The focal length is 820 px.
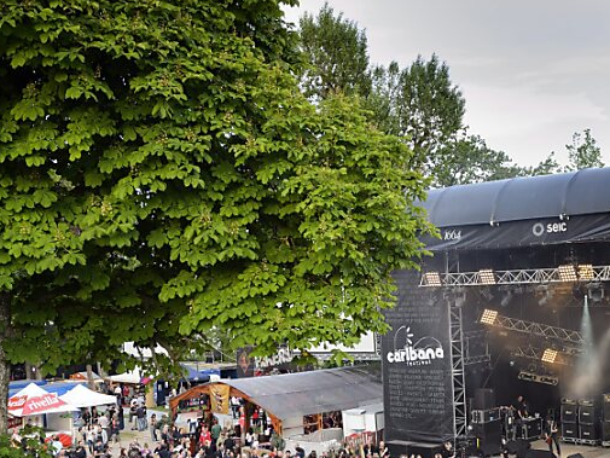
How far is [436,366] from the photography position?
22723 millimetres

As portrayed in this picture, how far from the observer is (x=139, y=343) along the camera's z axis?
889 cm

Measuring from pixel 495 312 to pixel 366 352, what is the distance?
10154 millimetres

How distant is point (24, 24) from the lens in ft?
24.9

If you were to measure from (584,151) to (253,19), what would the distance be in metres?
55.8

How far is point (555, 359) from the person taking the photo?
25.5 metres

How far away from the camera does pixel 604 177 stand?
19.4m

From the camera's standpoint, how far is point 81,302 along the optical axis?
9147mm

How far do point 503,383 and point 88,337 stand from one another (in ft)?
65.1

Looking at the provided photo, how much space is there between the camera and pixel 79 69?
7859mm

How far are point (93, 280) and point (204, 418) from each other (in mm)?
21209

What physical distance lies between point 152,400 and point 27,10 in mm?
29899

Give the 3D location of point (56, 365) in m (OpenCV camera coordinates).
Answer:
(-2.53, 1.42, 8.73)

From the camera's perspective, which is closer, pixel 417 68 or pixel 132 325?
pixel 132 325

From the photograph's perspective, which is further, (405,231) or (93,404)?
(93,404)

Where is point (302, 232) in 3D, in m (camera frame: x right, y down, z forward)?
(-0.01, 0.04, 7.56)

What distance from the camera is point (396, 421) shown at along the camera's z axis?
77.6 feet

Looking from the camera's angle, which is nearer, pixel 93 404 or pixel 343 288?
pixel 343 288

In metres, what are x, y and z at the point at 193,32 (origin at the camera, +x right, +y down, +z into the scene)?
(-0.99, -1.79, 8.01)

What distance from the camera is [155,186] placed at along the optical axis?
303 inches

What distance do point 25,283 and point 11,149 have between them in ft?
5.91

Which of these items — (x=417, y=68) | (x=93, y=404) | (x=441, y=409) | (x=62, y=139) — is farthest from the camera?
(x=417, y=68)

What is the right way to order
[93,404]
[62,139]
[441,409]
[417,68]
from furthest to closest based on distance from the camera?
[417,68], [93,404], [441,409], [62,139]
